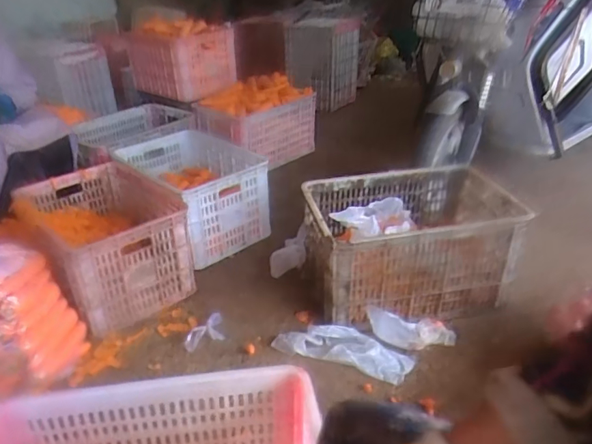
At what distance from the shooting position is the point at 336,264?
128.4cm

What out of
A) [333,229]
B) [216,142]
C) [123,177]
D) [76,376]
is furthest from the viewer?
[216,142]

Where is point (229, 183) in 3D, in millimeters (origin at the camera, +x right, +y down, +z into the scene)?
(-229, -131, 1653)

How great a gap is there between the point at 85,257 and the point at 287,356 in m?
0.611

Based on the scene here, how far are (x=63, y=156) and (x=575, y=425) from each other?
1769mm

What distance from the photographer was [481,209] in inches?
58.65

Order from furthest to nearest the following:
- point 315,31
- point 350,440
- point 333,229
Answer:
point 315,31 > point 333,229 > point 350,440

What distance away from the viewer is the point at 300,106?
7.816ft

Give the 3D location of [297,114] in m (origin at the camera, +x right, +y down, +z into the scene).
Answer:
(0.005, -0.521, 2.378)

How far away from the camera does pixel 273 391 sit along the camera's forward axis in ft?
2.831

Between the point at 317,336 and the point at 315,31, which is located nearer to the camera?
the point at 317,336

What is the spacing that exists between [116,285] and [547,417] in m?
1.252

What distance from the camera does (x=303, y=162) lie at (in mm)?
2617

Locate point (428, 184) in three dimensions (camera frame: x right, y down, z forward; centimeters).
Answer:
(42.4, -12.2, 161.5)

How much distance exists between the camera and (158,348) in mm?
1358

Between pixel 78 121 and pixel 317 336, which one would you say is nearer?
pixel 317 336

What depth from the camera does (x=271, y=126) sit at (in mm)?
2251

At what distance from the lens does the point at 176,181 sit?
1.943 metres

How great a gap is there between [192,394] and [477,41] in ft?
4.460

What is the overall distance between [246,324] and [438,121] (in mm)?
948

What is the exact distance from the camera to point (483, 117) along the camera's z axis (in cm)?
179.0

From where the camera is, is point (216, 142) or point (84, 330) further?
point (216, 142)

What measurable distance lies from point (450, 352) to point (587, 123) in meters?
1.280
